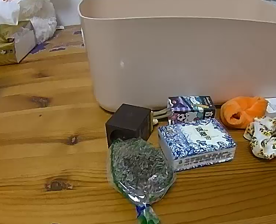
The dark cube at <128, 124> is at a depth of 253 mm.
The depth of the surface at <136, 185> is 207 mm.
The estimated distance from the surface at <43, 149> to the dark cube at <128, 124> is 97 mm.
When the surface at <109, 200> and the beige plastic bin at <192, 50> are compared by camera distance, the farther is the beige plastic bin at <192, 50>.
